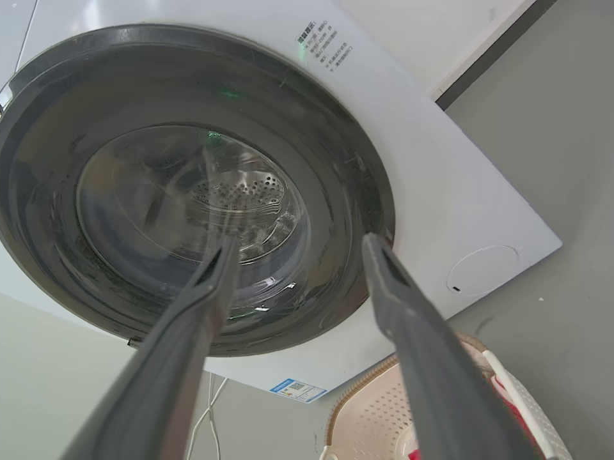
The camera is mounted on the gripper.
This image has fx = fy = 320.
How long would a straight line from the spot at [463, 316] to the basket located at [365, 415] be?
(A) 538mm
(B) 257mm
B
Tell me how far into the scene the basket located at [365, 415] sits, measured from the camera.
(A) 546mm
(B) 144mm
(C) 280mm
A
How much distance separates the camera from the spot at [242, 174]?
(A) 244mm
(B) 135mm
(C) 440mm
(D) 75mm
C
